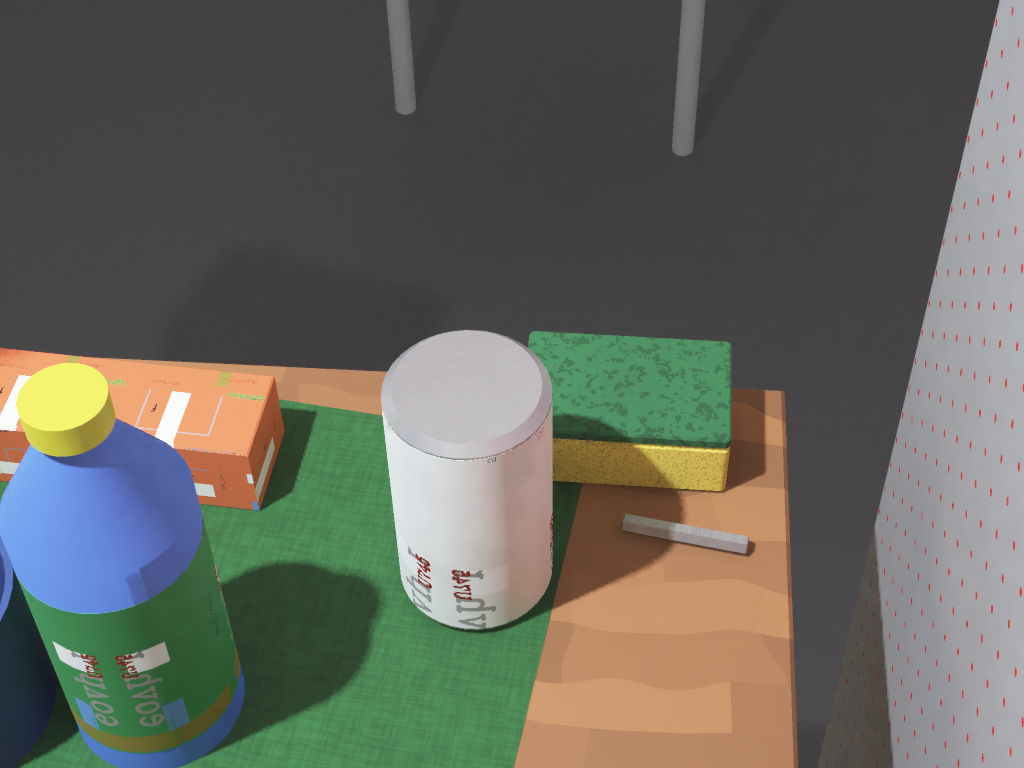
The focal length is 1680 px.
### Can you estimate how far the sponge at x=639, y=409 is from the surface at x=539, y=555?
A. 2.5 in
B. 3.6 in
B. 3.6 in

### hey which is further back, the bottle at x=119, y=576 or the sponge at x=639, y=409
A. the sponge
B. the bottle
A. the sponge

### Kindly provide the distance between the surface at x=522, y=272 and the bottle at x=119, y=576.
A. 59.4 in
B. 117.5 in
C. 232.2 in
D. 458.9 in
A. 59.4 in

